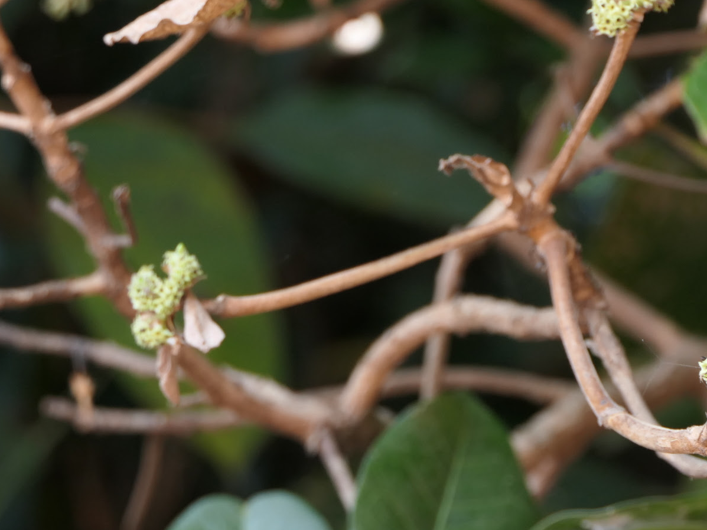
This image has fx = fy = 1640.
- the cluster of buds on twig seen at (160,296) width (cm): 1
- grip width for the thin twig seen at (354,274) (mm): 4
